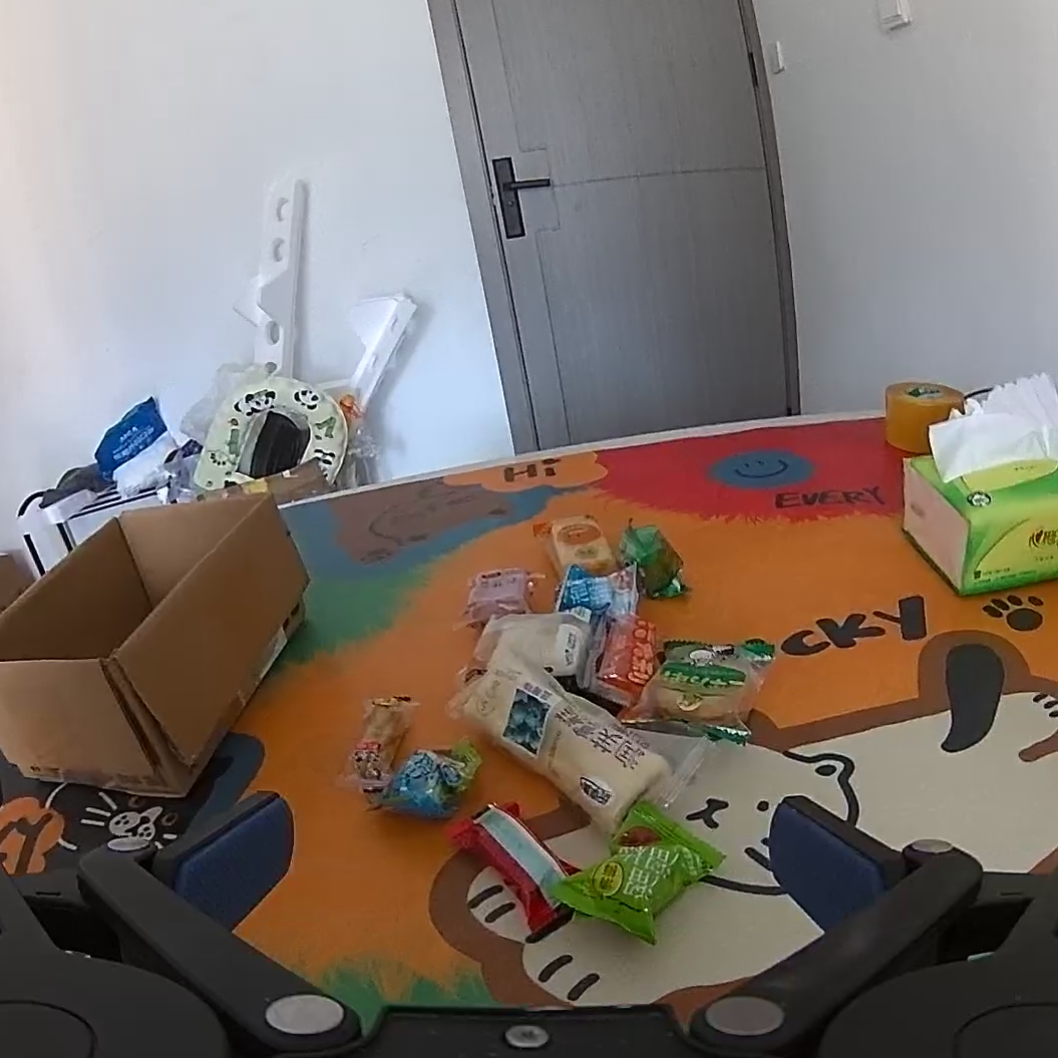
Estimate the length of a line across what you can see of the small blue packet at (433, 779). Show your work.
True size ≈ 3.2 cm
Edges: (403, 763), (465, 796)
Size in pixels = √((465 − 403)² + (796 − 763)²) = 70 px
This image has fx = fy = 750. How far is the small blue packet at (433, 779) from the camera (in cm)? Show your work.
Depth = focal length × true size / size in pixels = 750 × 3.2 / 70 = 34.3 cm
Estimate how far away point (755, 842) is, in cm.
29.7
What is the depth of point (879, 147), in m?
1.137
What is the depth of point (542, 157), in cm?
171.0
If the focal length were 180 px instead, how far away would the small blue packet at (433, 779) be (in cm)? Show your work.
Depth = focal length × true size / size in pixels = 180 × 3.2 / 70 = 8.2 cm
